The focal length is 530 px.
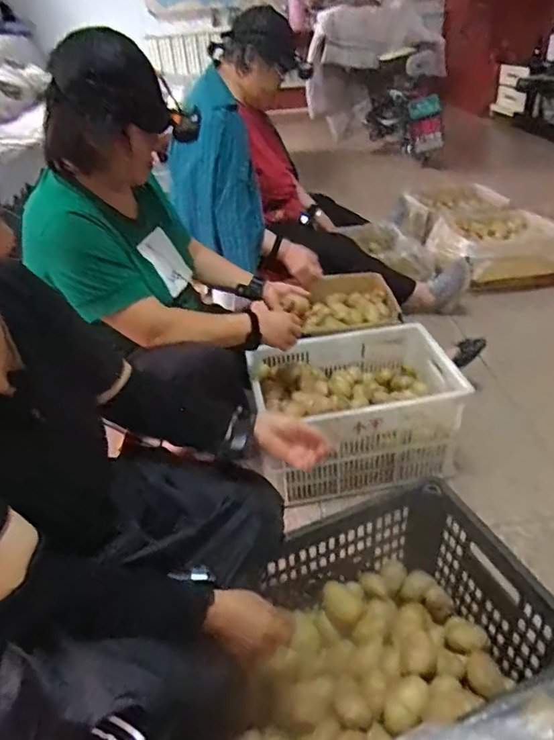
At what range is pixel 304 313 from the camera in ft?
4.576

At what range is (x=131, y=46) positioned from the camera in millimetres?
970

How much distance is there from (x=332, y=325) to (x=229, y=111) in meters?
0.719

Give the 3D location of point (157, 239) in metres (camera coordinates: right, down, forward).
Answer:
(-0.279, -0.305, 1.238)

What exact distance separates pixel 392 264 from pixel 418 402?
930 mm

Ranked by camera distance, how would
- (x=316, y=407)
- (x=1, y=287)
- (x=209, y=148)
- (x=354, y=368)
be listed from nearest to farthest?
(x=1, y=287) < (x=316, y=407) < (x=354, y=368) < (x=209, y=148)

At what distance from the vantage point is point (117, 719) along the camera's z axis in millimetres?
558

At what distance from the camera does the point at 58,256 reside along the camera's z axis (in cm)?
106.5

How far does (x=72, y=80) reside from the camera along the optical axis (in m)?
0.918

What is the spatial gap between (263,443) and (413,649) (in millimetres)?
383

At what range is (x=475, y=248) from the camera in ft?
6.779

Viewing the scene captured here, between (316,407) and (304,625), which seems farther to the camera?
(316,407)

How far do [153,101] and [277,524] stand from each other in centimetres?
85.4

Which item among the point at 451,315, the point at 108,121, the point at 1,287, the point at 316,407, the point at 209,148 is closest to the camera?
the point at 1,287

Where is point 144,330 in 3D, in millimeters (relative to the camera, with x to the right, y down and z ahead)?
(-258, -78, 1033)

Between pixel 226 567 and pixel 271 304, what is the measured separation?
773 millimetres

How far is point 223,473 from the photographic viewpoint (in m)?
0.791

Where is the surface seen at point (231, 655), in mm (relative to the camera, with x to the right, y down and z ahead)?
(-61, 376, 698)

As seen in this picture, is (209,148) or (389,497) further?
(209,148)

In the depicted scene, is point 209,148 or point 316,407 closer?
point 316,407

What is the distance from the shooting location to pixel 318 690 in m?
0.808

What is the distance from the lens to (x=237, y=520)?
0.784 meters

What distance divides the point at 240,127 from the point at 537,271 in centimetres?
129.6
